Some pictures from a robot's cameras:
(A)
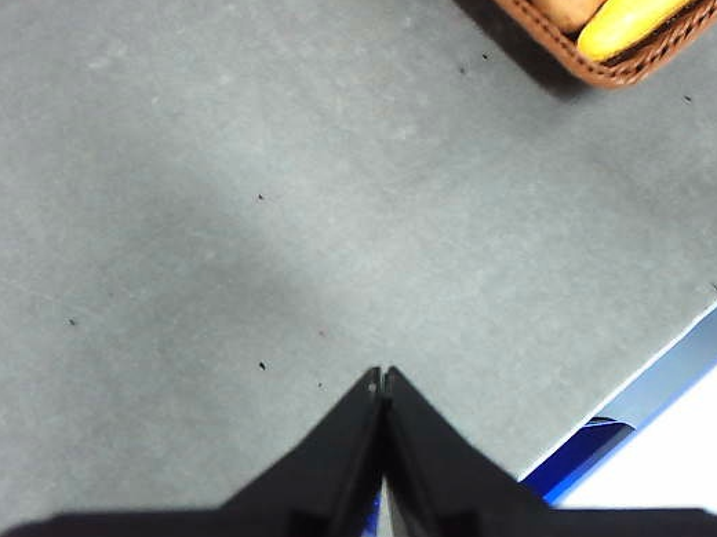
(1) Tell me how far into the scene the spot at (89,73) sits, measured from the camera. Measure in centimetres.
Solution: 48.2 centimeters, roughly.
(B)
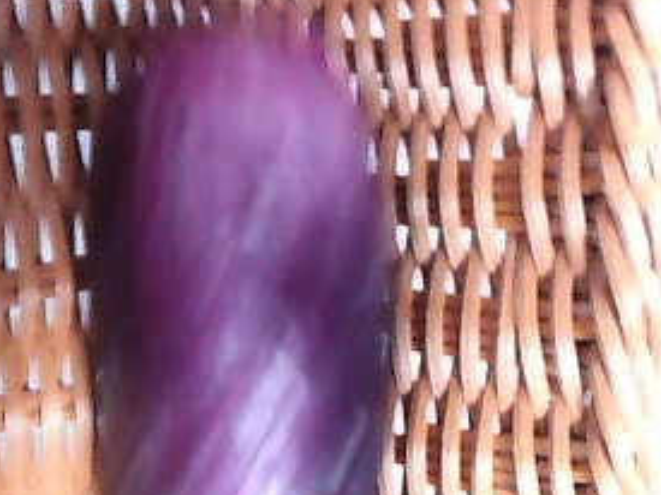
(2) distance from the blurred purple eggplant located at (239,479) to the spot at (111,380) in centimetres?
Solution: Straight line: 2.7 centimeters.
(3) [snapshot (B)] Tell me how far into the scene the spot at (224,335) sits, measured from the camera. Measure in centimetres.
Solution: The spot at (224,335) sits about 16.1 centimeters away.
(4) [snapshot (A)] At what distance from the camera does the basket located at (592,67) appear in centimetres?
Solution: I'd say 42.9 centimeters.
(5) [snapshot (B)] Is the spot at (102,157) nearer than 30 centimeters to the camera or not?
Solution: yes
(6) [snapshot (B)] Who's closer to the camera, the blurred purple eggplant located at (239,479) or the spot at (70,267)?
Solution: It's the blurred purple eggplant located at (239,479).
